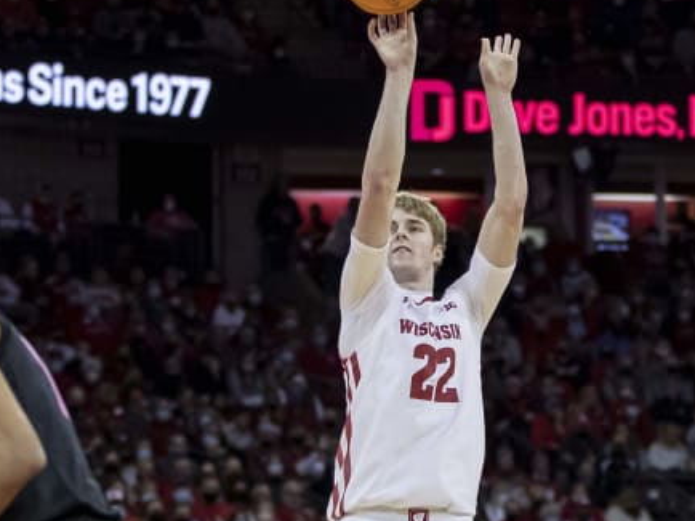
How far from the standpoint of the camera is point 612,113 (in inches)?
1030

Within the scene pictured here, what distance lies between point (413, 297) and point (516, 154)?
0.70 m

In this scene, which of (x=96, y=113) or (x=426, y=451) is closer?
(x=426, y=451)

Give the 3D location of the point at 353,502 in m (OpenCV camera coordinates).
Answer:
(0.02, 0.87, 6.46)

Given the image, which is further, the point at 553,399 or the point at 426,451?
the point at 553,399

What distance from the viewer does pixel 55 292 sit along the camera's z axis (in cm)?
2241

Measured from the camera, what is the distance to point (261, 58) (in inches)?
1010

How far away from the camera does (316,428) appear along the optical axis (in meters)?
21.5

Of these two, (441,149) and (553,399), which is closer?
(553,399)

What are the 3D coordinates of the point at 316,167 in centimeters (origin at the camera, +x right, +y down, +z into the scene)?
(-52, -156, 3031)

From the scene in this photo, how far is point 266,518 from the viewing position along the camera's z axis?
18.2m

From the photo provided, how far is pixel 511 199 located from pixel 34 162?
20.7 meters

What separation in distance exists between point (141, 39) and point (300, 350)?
15.4 feet

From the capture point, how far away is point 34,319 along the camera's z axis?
2188cm

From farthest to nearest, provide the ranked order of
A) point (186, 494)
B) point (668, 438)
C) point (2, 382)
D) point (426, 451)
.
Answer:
point (668, 438) → point (186, 494) → point (426, 451) → point (2, 382)

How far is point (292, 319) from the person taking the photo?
2389 centimetres

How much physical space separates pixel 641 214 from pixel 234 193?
744cm

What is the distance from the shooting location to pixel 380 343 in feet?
21.7

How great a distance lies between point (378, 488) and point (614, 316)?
61.9ft

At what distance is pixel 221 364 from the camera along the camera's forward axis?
22293 mm

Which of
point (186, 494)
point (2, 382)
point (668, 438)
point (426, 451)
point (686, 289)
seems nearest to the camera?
point (2, 382)

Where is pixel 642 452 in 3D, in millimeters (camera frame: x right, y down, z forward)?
(3604, 2344, 21911)

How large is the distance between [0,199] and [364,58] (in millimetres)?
5618
